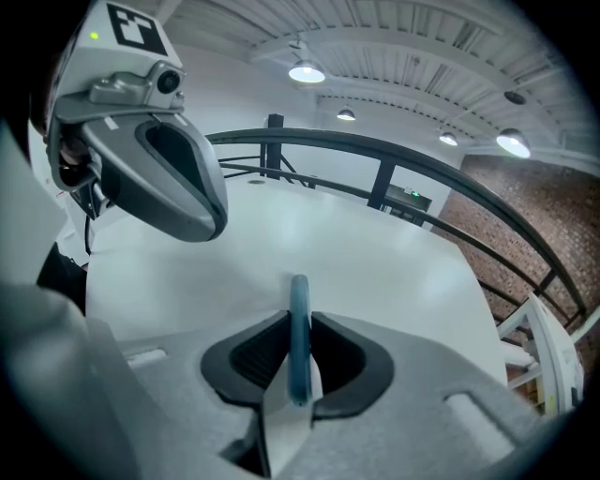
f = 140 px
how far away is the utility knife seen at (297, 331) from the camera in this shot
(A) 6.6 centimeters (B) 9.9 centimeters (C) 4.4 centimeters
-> B
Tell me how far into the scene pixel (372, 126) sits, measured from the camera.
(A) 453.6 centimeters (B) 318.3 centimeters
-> B
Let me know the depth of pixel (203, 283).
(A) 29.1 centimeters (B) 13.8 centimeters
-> B
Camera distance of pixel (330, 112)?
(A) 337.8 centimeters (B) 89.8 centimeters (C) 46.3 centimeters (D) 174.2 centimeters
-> A
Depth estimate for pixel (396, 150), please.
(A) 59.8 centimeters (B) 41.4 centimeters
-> B
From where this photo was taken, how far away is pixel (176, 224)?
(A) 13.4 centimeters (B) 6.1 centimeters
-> B
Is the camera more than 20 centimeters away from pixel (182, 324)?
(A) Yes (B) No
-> B
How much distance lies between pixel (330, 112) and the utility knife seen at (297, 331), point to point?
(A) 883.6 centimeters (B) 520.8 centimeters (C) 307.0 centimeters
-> B
